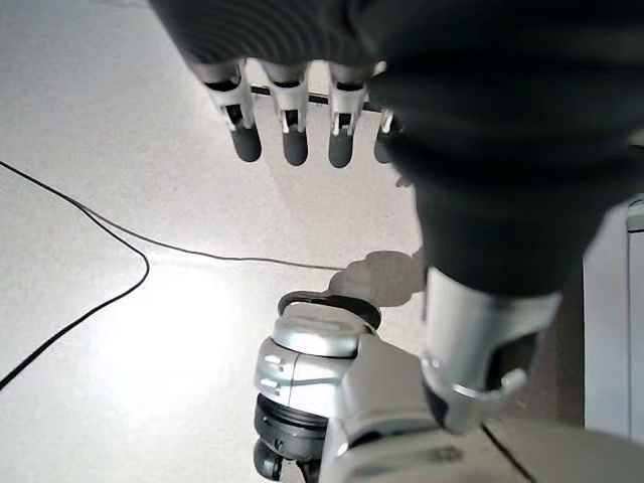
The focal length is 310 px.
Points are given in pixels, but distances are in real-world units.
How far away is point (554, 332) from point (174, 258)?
0.736 m

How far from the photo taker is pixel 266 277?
1.942ft

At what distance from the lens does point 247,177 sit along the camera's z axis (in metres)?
0.622

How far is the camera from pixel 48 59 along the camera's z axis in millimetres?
634

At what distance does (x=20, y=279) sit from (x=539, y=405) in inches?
38.63

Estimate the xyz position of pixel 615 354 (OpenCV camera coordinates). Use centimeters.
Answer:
(43.7, 12.8, 45.8)

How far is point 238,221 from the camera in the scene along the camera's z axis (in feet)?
1.986

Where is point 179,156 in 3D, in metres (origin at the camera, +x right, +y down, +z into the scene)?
(-0.275, -0.221, 0.618)

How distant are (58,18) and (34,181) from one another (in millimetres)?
366

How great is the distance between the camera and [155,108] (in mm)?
632

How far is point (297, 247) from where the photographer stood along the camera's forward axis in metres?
0.606

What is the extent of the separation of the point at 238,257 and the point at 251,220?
0.249ft

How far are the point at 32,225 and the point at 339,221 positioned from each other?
0.574 metres

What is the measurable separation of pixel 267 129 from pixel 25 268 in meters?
0.518

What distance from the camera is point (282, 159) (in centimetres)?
63.4

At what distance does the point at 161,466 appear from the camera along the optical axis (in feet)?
1.737

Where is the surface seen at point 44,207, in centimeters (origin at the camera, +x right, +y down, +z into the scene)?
(-51.1, -11.2, 58.4)

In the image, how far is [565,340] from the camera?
0.592 m
